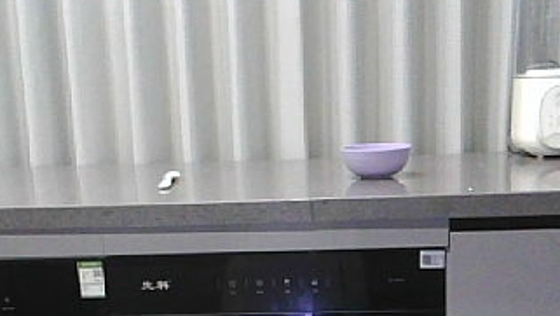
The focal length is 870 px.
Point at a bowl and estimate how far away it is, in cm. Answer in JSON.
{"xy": [374, 161], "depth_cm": 159.3}
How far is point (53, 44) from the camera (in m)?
2.101
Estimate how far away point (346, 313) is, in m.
1.490
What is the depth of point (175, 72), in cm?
205.8
